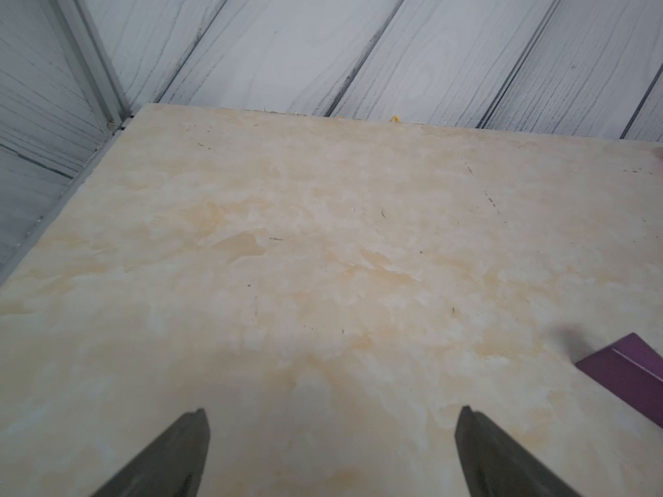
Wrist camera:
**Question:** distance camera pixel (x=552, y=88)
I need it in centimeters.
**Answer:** About 40.7 centimeters

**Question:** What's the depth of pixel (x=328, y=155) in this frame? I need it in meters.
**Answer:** About 0.326 meters

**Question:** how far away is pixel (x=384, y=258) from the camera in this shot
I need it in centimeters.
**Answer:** About 23.5 centimeters

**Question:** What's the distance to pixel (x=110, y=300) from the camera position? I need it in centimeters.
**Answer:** About 18.4 centimeters

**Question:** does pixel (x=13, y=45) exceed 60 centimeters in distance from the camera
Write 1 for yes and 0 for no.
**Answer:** 0

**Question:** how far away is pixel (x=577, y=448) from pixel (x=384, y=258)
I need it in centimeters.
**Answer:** About 15.9 centimeters

